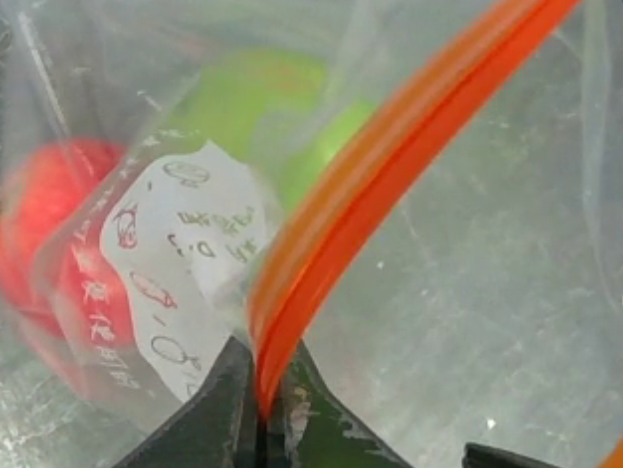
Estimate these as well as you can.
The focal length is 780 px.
The spot at pixel (80, 114) and the spot at pixel (608, 289) differ in depth, and the closer of them is the spot at pixel (80, 114).
From the viewpoint of this photo, the spot at pixel (56, 369) is 33.5 cm away.
From the lens, the spot at pixel (351, 82) is about 37.5 cm away.
The spot at pixel (355, 281) and the spot at pixel (440, 104) differ in depth, and the closer of them is the spot at pixel (440, 104).
